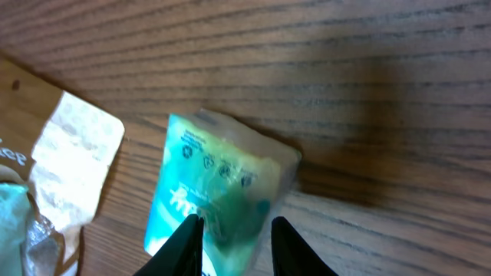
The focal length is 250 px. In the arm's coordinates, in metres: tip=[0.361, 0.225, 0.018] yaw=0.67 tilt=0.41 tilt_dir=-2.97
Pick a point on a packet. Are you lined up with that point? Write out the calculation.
Packet: at (229, 168)
Spot straight below the gripper: (242, 228)
Gap right in the image ~ -0.004 m
Gap up in the image ~ 0.024 m
Image right, in the arm's axes = (cos(yaw), sin(yaw)) = (cos(0.67), sin(0.67)) = (0.784, 0.621)
Image up, in the arm's axes = (-sin(yaw), cos(yaw)) = (-0.621, 0.784)
Move = gap right * image right + gap up * image up = -0.004 * (0.784, 0.621) + 0.024 * (-0.621, 0.784) = (-0.018, 0.016) m
Goal = tip + move = (0.361, 0.225) + (-0.018, 0.016) = (0.343, 0.241) m
Length of the move = sqrt((-0.018)**2 + 0.016**2) = 0.024 m
Lined up (within 0.02 m)? 0.024 >= 0.02, so no
